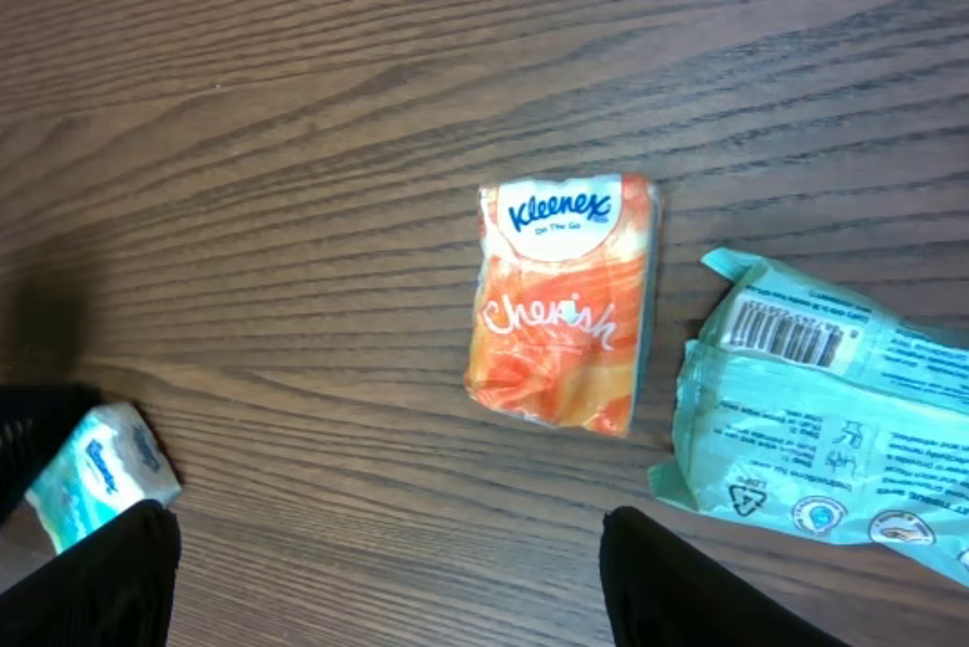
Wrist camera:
### How far is the orange pack at pixel (x=564, y=229) beyond where the jaws currently end, along the gripper axis? Use cm.
Approx. 9.2 centimetres

### The teal wipes pack at pixel (x=829, y=428), left of the hand or right of it?
Right

### gripper axis vs the orange pack at pixel (x=564, y=229): inside 4 centimetres?
No

